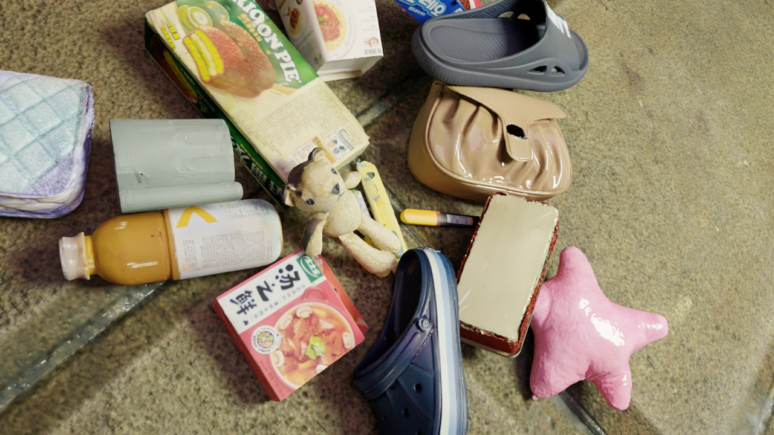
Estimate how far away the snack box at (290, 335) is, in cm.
55.1
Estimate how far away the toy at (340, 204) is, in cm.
55.9
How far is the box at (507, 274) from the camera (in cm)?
61.4
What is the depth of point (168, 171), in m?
0.476
